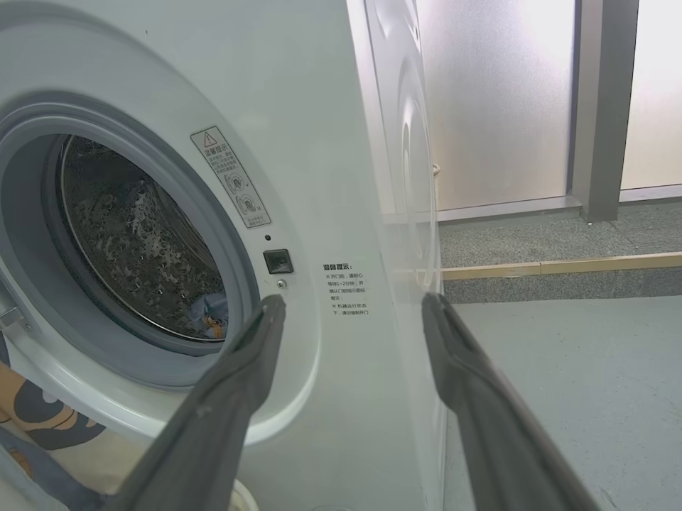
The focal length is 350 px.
The surface at 642,60 appears at a camera distance of 854 mm.
Looking through the camera, the surface at 474,377 is about 74 mm away.
In the depth comparison of the surface at 398,407 and the surface at 653,60, the closer one is the surface at 398,407.
In the real scene, the surface at 474,377 and the surface at 546,57 are separated by 1138 mm, point to point.
From the viewpoint of this photo, the surface at 483,392 is 70 mm away.
Along the camera's viewing axis, the surface at 523,327 is 859 mm out.
Looking through the camera, the surface at 546,57 is about 908 mm away.
